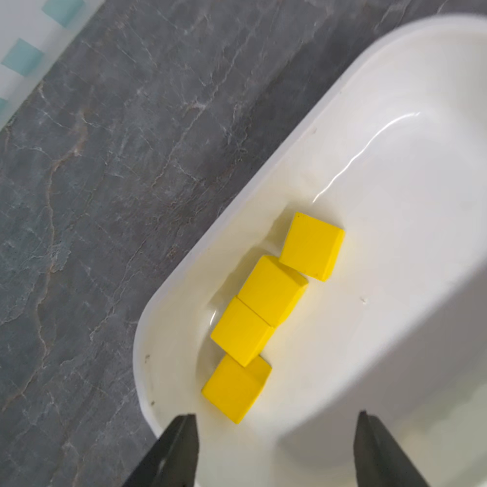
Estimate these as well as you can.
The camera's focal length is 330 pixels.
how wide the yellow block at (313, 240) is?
about 3.0 centimetres
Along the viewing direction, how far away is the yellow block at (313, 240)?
about 18.7 centimetres
